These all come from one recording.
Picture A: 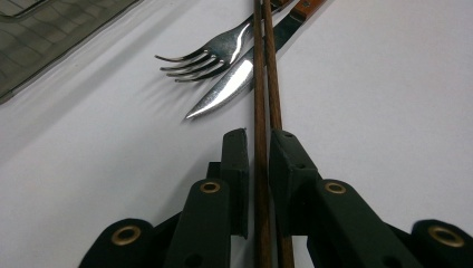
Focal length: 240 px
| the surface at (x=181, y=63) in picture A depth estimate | 146 millimeters |
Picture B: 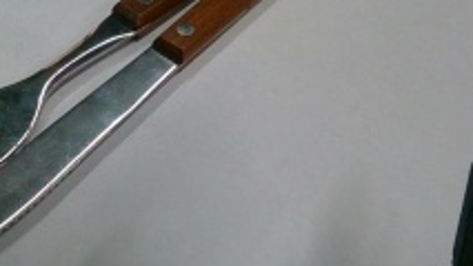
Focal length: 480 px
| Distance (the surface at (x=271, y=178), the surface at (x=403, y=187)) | 40 millimeters |
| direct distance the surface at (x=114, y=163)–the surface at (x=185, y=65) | 44 millimeters |
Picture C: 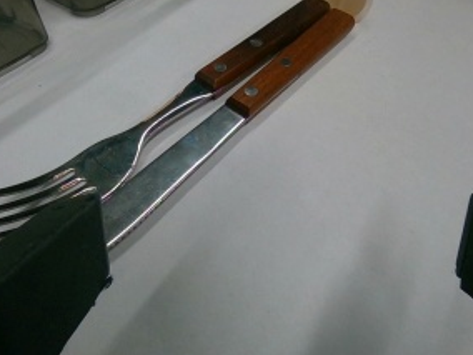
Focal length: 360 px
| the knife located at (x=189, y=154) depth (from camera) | 142 millimeters |
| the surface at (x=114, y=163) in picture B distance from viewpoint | 135 millimeters |
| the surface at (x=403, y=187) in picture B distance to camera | 150 millimeters |
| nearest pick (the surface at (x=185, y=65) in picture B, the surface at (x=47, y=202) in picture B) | The surface at (x=47, y=202) in picture B |
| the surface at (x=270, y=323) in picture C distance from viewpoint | 110 millimeters |
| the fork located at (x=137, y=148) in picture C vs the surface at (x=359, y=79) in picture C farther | The surface at (x=359, y=79) in picture C |
